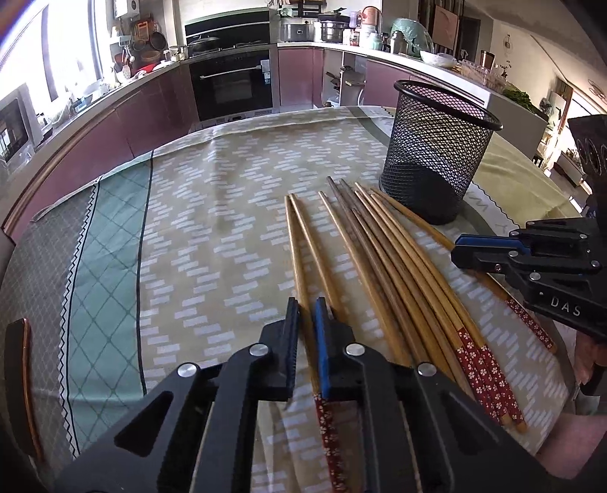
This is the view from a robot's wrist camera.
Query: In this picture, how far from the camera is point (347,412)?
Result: About 9.2 cm from the camera.
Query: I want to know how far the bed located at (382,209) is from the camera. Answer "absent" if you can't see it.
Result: absent
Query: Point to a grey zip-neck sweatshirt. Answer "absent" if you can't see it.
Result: absent
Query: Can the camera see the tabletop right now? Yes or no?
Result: yes
